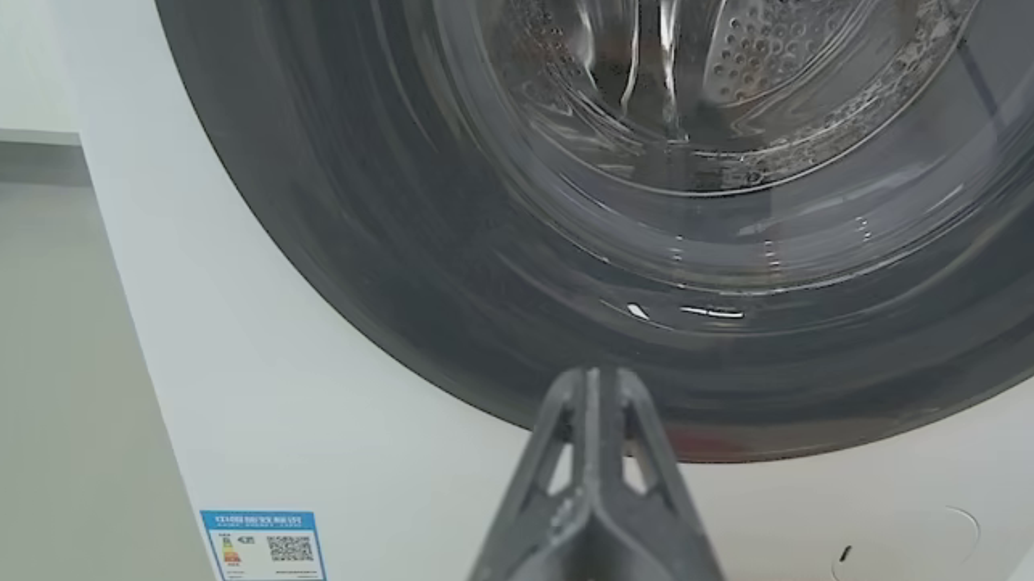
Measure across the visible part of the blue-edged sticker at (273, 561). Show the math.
Actual size ≈ 7.0 cm
Edge pixels: (214, 561), (322, 561)
Size in the image = 322 − 214 = 108 px
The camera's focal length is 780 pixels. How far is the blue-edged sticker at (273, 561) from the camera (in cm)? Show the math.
Depth = focal length × actual size ÷ size in the image = 780 × 7.0 ÷ 108 = 50.6 cm
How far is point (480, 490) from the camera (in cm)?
48.2
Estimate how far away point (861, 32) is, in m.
0.375
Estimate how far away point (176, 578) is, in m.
0.586
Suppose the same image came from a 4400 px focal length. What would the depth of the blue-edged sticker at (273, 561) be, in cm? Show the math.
Depth = focal length × actual size ÷ size in the image = 4400 × 7.0 ÷ 108 = 285.2 cm
